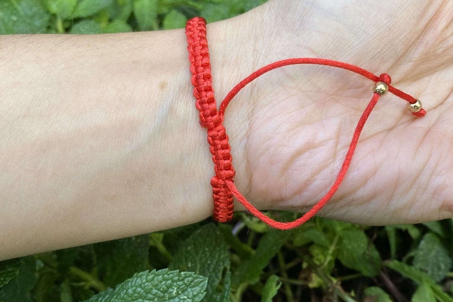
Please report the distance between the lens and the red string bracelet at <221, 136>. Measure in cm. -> 21.5 cm
